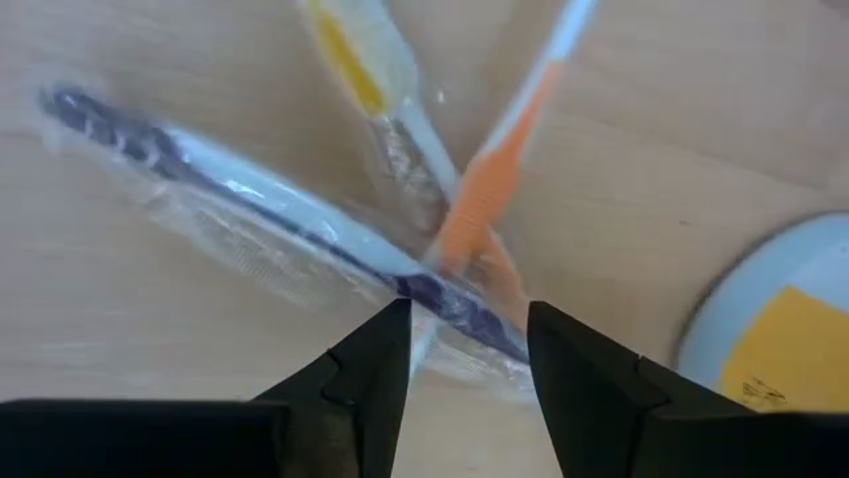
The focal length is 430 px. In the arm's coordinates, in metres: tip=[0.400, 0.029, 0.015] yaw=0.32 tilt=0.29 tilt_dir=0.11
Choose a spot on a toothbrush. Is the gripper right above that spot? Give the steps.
Toothbrush: at (175, 154)
Spot straight below the gripper: (453, 295)
Gap right in the picture ~ -0.063 m
Gap up in the picture ~ 0.042 m
Picture right, in the arm's axes = (cos(yaw), sin(yaw)) = (cos(0.32), sin(0.32)) = (0.949, 0.315)
Picture up, in the arm's axes = (-sin(yaw), cos(yaw)) = (-0.315, 0.949)
Move = gap right * picture right + gap up * picture up = -0.063 * (0.949, 0.315) + 0.042 * (-0.315, 0.949) = (-0.073, 0.020) m
New position = tip + move = (0.400, 0.029) + (-0.073, 0.020) = (0.327, 0.049) m
Distance to move = sqrt((-0.073)**2 + 0.020**2) = 0.076 m
Lined up (within 0.02 m)? 0.076 >= 0.02, so no
